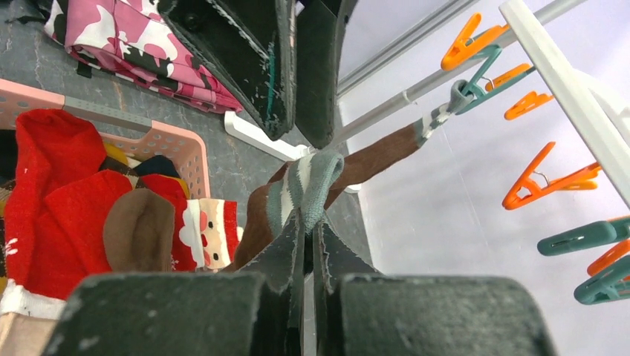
Input: Give me the range from the camera to the surface at 440,73. Use meters. Digits only.
Output: 0.474
Input: Give me the range from the camera to the surface at 206,130. Use meters. Digits only.
Output: 0.521
Input: Give me the range from the camera to the surface at 345,271. Use meters. Digits only.
Output: 0.078
Input: Give me the range from the camera to the surface at 124,236. Use meters. Digits only.
Output: 0.258
